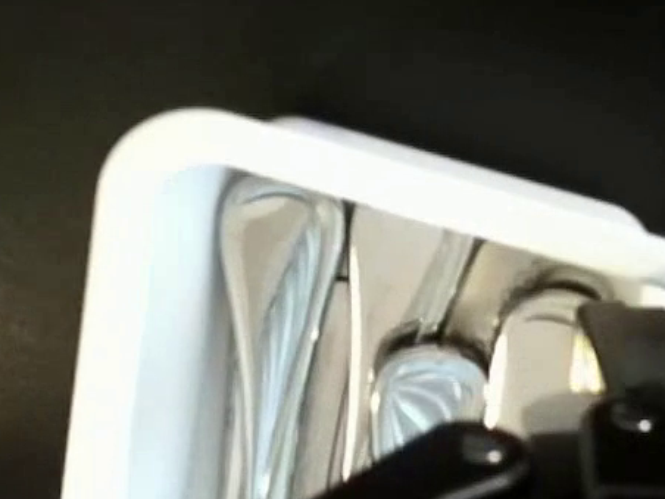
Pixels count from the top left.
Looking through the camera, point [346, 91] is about 205 mm away.
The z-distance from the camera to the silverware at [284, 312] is 209 mm.
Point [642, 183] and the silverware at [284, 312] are 73 mm apart.
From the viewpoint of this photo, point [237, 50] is 206 mm away.
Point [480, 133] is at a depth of 203 mm.
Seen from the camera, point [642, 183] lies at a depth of 200 mm.
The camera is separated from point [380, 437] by 211 mm.
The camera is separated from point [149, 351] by 206 mm.
